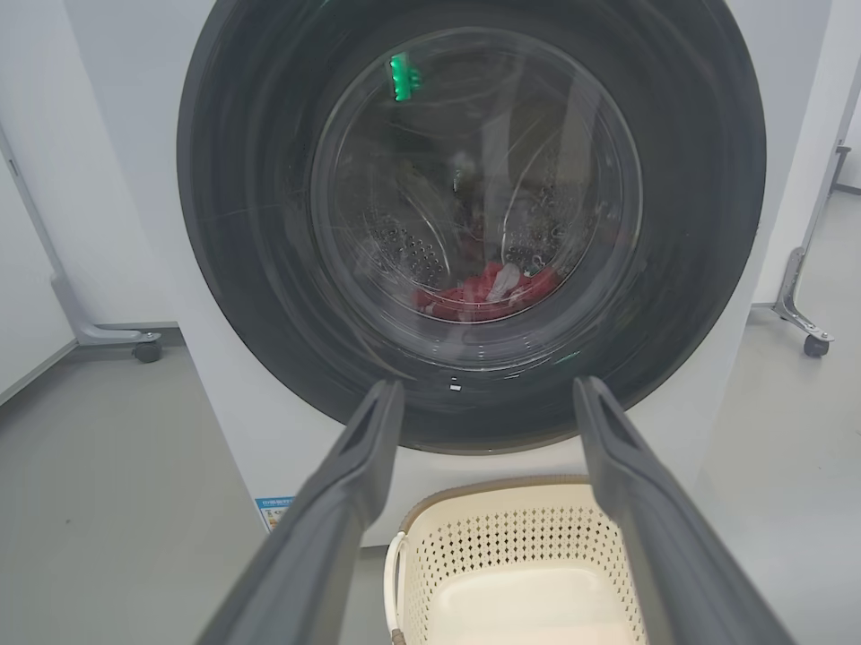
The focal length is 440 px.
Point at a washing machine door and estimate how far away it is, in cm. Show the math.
Pixel: (248, 268)
Edges: (186, 227), (756, 227)
Size in pixels = 756 - 186 = 570 px
Physical size: about 44.2 cm
Depth = focal length * physical size / size in pixels = 440 * 44.2 / 570 = 34.1 cm
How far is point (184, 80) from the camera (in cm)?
28.5
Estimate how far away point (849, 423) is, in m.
0.800
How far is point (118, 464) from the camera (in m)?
0.696
